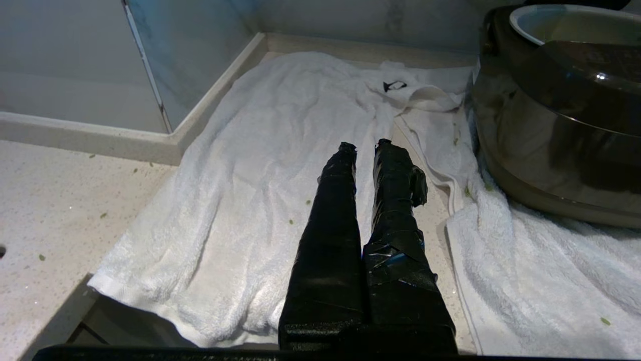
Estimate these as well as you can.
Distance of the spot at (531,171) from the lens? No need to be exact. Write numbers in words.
Thirty-six centimetres.
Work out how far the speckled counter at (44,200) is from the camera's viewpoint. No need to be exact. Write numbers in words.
Forty-four centimetres.
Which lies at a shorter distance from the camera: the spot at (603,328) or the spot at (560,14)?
The spot at (603,328).
